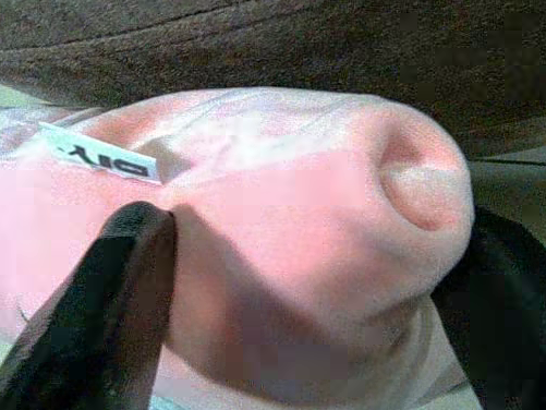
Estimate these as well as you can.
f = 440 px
### What's the depth of the spot at 88,227 in this frame?
0.115 meters, roughly.

### From the camera, how far is the spot at 470,348?
It's roughly 0.077 meters from the lens.

### Compare the depth of the spot at 310,354 and the spot at 101,206. Which is farther?
the spot at 101,206

### I'd like to know the distance between the spot at 101,206 and the spot at 310,354.
Just about 0.063 meters.

### How far is the spot at 378,111 from the spot at 88,227?
They're about 0.078 meters apart.

### how far is it the spot at 275,177 to the spot at 470,348
Around 0.046 meters, point to point.

### Camera-to-spot at 275,177 range?
0.088 meters from the camera.

### How far away from the viewer does the spot at 378,111 sit?
I'd say 0.085 meters.

